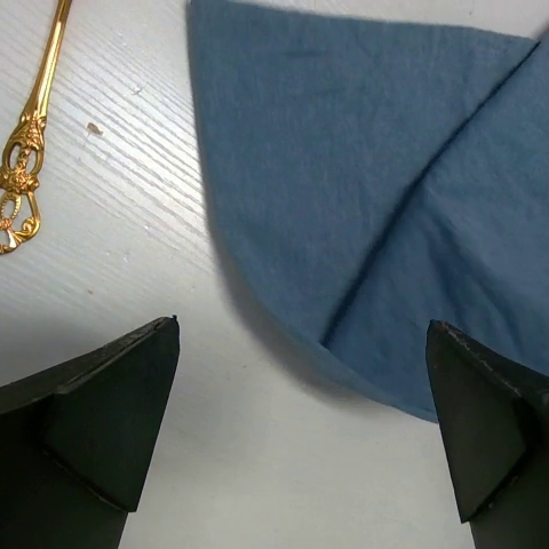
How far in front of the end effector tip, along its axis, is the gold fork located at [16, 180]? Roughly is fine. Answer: Around 3 inches to go.
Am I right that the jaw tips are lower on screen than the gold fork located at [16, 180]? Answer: Yes.
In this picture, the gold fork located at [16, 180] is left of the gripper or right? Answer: The gold fork located at [16, 180]? left.
